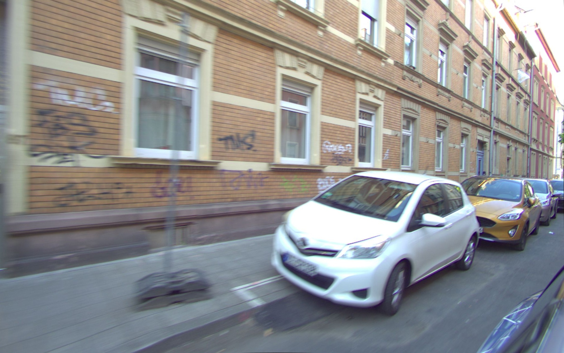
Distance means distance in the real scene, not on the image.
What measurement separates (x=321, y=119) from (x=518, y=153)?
23574 millimetres

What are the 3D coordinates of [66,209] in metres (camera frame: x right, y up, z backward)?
(-2.96, -0.49, -4.08)

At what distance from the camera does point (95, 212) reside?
4277mm

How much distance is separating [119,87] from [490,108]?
64.4ft

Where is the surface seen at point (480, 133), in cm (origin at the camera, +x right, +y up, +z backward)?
(1127, 210, -1623)

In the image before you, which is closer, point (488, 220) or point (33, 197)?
point (33, 197)

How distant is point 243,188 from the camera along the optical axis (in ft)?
19.8

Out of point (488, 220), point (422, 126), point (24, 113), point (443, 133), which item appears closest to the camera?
point (24, 113)

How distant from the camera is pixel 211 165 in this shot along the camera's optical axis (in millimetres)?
5521

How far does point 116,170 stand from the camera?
14.8 ft

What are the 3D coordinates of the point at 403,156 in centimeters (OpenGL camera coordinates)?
(508, 66, -1184)

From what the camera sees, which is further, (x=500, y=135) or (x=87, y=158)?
(x=500, y=135)

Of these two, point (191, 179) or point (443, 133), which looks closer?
point (191, 179)

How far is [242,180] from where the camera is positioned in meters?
5.99

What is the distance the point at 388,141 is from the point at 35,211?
914cm

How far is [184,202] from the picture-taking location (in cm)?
521

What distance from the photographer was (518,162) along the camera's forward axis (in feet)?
75.6

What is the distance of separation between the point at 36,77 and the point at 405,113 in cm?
1060

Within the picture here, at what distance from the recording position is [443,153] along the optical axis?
1335 centimetres

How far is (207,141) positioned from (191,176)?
2.27ft

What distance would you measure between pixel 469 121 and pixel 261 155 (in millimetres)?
13413

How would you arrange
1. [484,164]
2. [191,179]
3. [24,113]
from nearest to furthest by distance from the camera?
[24,113], [191,179], [484,164]

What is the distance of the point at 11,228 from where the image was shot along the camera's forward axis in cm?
365
